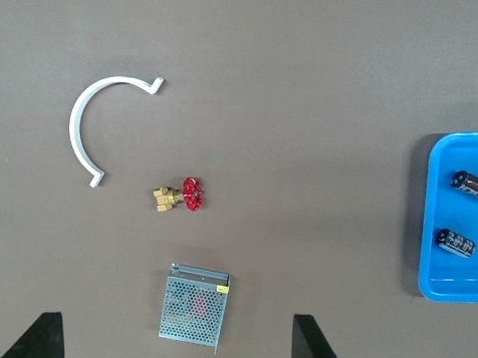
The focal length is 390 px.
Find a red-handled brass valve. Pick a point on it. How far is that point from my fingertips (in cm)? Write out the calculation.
Where the fingertips would meet: pixel (177, 335), depth ~ 16.4 cm
Red-handled brass valve: pixel (169, 197), depth ~ 60.6 cm
Forward = object depth - fingertip depth = 60.6 - 16.4 = 44.2 cm
Right of the fingertips ~ -4.1 cm
Down from the fingertips ~ -4.9 cm
Total distance = sqrt(forward**2 + right**2 + down**2) = sqrt(44.2**2 + (-4.1)**2 + (-4.9)**2) = 44.7 cm
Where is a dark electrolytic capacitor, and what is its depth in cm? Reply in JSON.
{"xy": [463, 180], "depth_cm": 56.6}
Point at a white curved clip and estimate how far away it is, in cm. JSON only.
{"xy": [120, 79], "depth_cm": 58.4}
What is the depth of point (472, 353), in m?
0.650
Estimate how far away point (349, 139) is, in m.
0.596
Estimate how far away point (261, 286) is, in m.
0.650
